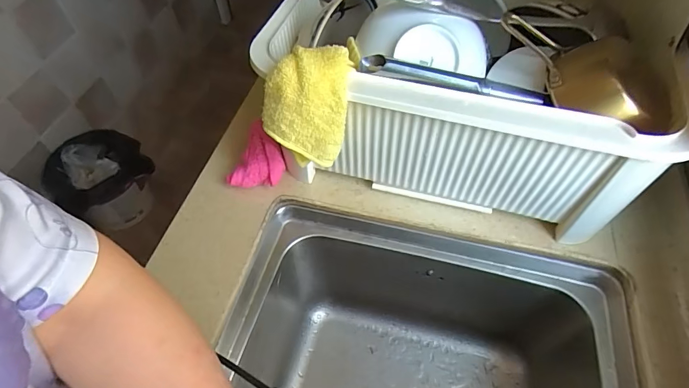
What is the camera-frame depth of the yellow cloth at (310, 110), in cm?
39.7
